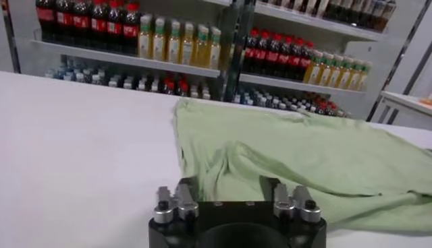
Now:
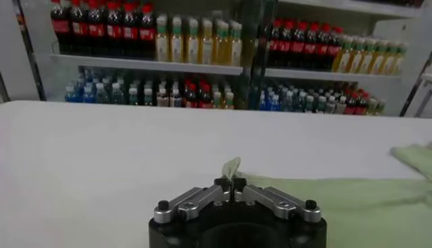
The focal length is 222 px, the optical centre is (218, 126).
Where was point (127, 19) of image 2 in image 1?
[112, 15]
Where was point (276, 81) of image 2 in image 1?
[253, 87]
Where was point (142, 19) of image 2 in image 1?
[127, 16]
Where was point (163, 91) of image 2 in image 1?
[142, 86]
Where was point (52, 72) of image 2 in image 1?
[33, 58]
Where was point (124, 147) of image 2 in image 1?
[81, 113]
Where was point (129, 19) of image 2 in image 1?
[113, 15]
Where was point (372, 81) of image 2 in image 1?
[340, 94]
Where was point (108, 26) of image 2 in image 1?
[92, 19]
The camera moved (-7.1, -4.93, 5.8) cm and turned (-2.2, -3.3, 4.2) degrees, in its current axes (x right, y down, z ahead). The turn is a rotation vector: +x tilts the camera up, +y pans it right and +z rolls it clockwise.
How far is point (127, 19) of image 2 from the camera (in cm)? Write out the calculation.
In image 1: (112, 15)
Lens distortion: small
Corrected for the turn = (112, 15) rotated by (2.2, 3.3, -4.2) degrees = (117, 15)
Parallax in x = 117 - 127 = -10 px
Pixels from centre = 117 - 218 = -101 px
Depth = (focal length * move right - pixels from centre * move ahead) / parallax = (222 * (-7.1) - (-101) * 5.8) / (-10) = (-1576.2 - (-585.8)) / (-10) = -990.4 / (-10) = 99.0 cm
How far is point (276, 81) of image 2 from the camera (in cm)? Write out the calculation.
In image 1: (253, 87)
Lens distortion: small
Corrected for the turn = (253, 87) rotated by (2.2, 3.3, -4.2) degrees = (263, 75)
Parallax in x = 263 - 276 = -13 px
Pixels from centre = 263 - 218 = 45 px
Depth = (focal length * move right - pixels from centre * move ahead) / parallax = (222 * (-7.1) - 45 * 5.8) / (-13) = (-1576.2 - 261) / (-13) = -1837.2 / (-13) = 141.3 cm
